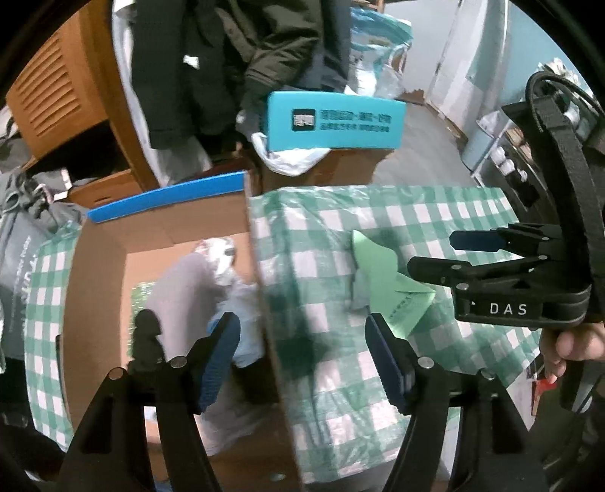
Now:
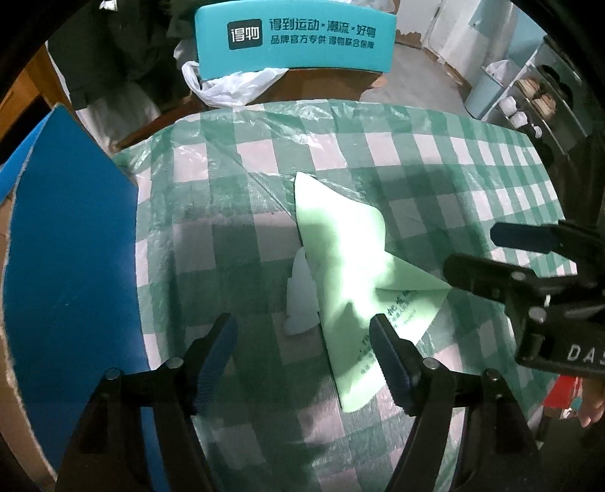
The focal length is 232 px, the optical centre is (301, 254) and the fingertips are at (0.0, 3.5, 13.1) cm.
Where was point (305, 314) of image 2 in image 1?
[362, 300]
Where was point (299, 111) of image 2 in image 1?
[351, 193]
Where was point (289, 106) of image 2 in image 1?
[345, 190]
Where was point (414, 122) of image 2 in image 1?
[414, 197]
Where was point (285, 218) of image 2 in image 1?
[348, 253]
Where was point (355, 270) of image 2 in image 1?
[383, 280]
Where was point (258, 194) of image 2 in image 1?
[334, 240]
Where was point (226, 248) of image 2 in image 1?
[321, 267]
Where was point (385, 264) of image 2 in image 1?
[398, 278]
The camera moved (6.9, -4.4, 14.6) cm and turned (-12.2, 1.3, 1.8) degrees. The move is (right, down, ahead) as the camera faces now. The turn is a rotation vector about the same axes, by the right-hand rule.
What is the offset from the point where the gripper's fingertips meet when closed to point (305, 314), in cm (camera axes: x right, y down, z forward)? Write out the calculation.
Match in image 1: (362, 300)
Lens distortion: small
Without the rotation = (362, 300) rotated by (12.2, -1.3, -1.8) degrees = (356, 248)
Parallax in y = 248 - 314 = -66 px
Pixels from centre = 248 - 254 = -6 px
Depth = (focal length × move down - pixels from centre × move ahead) / parallax = (232 × (-4.4) - (-6) × 14.6) / (-66) = (-1020.8 - (-87.6)) / (-66) = -933.2 / (-66) = 14.1 cm
Right of the camera = (x - centre x) × depth / focal length = (305 - 301) × 14.1 / 232 = 0.2 cm
Down from the camera = (y - centre y) × depth / focal length = (314 - 254) × 14.1 / 232 = 3.6 cm
Offset = (right, down, depth) - fingertips = (0.2, 3.6, 14.1) - (0.0, 3.5, 13.1) = (0.2, 0.1, 1.0) cm
Is that point where the fingertips would close? maybe
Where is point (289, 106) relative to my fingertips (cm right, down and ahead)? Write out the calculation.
Match in image 1: (345, 190)
Lens distortion: too large to triangulate
Estimated depth ≈ 17.8 cm
Right of the camera ≈ -1.1 cm
Down from the camera ≈ -13.3 cm
Offset = (right, down, depth) - fingertips = (-1.1, -13.3, 17.8) - (0.0, 3.5, 13.1) = (-1.1, -16.8, 4.7) cm
Is that point where the fingertips would close? no
